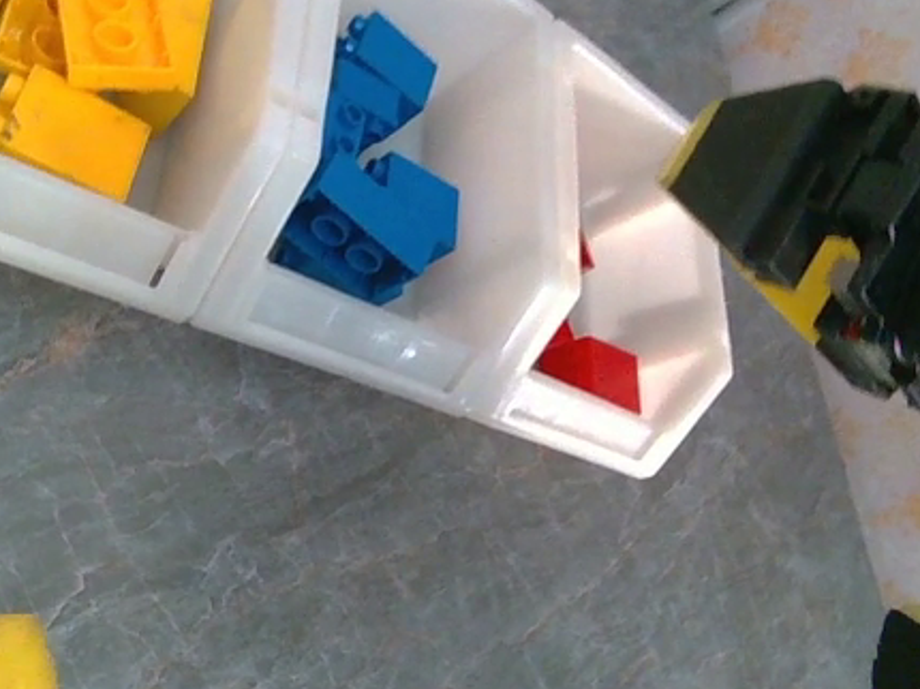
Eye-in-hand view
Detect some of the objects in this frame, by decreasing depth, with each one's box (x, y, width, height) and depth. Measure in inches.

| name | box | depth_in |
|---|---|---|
| white plastic bin | [473, 26, 259, 451] | 17.0 |
| red toy brick | [537, 336, 105, 79] | 15.8 |
| blue toy brick | [340, 13, 96, 111] | 14.2 |
| blue toy brick | [366, 152, 94, 111] | 13.9 |
| blue toy brick | [332, 58, 72, 90] | 13.8 |
| blue toy brick | [276, 156, 158, 148] | 11.7 |

